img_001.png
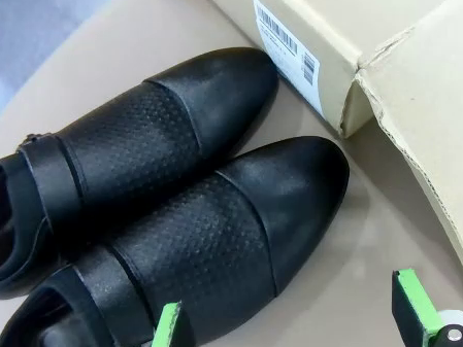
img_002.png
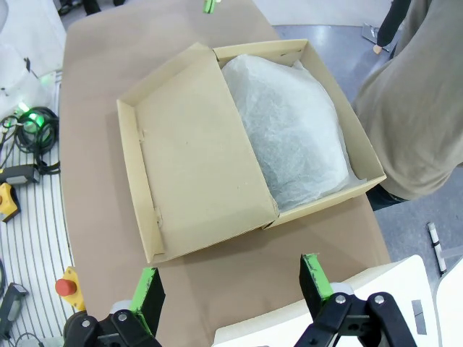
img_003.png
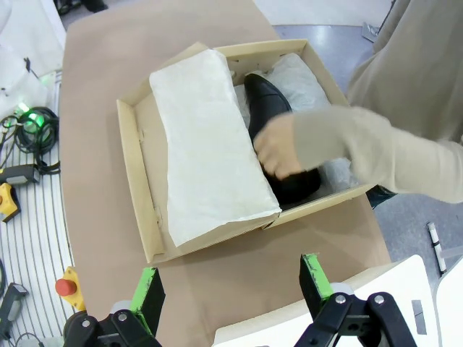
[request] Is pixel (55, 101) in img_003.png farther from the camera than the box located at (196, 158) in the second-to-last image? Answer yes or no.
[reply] Yes
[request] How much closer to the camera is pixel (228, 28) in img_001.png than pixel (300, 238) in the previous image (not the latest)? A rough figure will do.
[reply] 18 centimeters
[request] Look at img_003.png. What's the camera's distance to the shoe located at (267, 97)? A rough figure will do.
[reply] Roughly 45 centimeters
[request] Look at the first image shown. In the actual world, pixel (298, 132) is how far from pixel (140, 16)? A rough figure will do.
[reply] Roughly 17 centimeters
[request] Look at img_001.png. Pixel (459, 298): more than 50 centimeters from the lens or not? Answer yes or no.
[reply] No
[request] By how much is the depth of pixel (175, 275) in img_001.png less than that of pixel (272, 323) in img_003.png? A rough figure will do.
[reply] 11 centimeters
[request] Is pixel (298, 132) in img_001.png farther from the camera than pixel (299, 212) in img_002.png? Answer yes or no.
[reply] No
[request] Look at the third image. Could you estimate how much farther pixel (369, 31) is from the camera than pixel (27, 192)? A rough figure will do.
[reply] Roughly 156 centimeters
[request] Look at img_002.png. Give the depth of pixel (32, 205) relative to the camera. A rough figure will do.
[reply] Roughly 57 centimeters
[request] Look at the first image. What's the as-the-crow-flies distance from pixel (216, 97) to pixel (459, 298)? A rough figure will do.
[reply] Roughly 21 centimeters
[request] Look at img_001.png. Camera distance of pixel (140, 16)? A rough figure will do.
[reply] Roughly 30 centimeters
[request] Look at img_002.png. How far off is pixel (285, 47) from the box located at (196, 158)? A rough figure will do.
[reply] Roughly 30 centimeters
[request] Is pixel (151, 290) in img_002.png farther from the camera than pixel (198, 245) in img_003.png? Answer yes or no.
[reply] No
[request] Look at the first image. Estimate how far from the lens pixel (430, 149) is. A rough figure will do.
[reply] Roughly 14 centimeters
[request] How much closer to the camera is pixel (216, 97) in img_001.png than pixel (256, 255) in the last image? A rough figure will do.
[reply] 21 centimeters
